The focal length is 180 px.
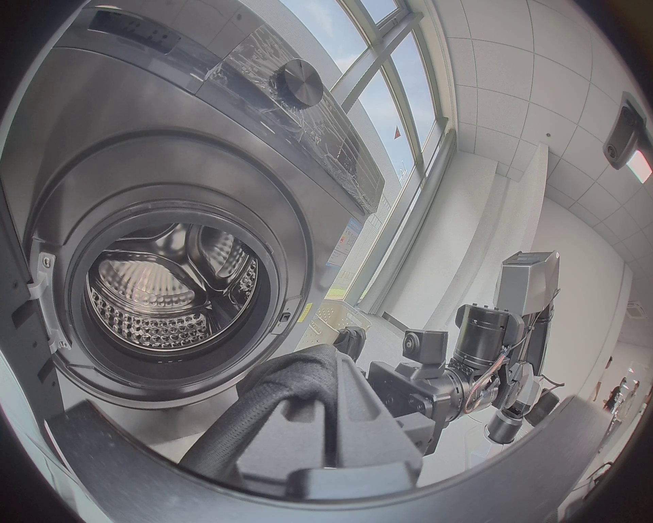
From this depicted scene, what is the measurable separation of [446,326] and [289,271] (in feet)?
7.752

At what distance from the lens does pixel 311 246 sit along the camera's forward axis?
1.048 feet

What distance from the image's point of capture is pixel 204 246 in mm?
441

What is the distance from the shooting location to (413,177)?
1769 millimetres

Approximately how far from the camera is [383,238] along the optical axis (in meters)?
1.886

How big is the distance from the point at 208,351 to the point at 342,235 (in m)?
0.381

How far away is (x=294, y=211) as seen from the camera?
258 millimetres

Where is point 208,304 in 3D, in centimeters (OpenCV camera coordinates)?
(-39.5, 14.6, 52.3)

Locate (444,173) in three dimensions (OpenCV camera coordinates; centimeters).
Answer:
(159.0, -117.3, 194.7)

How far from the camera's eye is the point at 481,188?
1701mm

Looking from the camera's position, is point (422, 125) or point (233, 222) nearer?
point (233, 222)

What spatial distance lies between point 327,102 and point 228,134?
0.149 meters

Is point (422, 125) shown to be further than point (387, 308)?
No

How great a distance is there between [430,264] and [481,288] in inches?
28.36

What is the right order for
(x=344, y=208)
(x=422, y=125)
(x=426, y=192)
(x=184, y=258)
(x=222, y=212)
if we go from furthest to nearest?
1. (x=426, y=192)
2. (x=422, y=125)
3. (x=184, y=258)
4. (x=344, y=208)
5. (x=222, y=212)

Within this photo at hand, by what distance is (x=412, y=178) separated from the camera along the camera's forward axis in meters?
1.774

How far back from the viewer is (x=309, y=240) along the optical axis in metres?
0.310

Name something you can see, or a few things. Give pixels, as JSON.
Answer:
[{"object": "cloth", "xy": [285, 389]}]
